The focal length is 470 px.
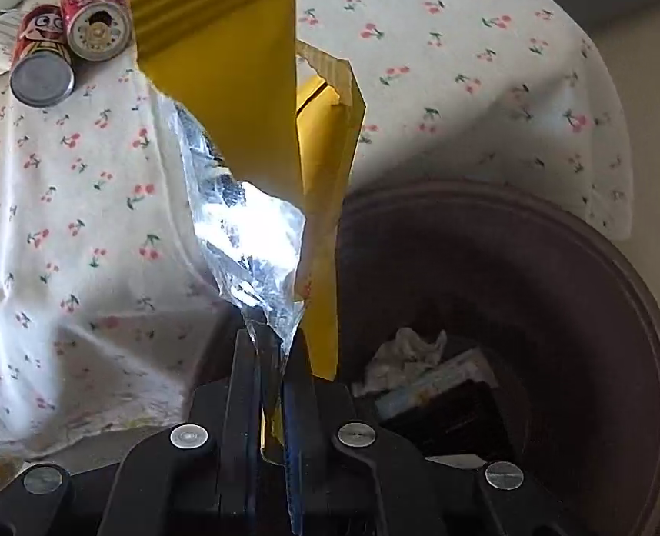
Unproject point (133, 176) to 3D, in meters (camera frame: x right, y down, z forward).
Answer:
(-0.111, -0.051, 0.248)

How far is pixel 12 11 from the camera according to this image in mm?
340

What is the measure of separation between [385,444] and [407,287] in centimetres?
28.1

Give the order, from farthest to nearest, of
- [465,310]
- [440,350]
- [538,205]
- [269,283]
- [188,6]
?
[440,350], [465,310], [538,205], [269,283], [188,6]

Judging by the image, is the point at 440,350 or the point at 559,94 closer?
the point at 559,94

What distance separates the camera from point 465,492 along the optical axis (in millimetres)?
74

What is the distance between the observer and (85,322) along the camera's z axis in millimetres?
235

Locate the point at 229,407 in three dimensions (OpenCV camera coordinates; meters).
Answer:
(-0.019, 0.027, 0.087)

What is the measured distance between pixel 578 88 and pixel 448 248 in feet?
0.423

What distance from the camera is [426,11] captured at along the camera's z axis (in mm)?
253

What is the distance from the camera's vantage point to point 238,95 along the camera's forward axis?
2.77 inches

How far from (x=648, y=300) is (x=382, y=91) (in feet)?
0.572

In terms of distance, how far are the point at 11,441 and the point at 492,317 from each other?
1.362 feet

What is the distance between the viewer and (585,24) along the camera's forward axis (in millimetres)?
508

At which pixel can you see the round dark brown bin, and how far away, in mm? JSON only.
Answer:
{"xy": [576, 267], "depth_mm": 233}

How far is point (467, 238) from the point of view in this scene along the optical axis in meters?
0.278

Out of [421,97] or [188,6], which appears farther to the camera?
[421,97]

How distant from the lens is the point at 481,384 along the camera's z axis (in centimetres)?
43.2

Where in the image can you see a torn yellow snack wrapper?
[238, 44]

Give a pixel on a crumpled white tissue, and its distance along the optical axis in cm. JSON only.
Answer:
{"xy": [403, 347], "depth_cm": 44.8}
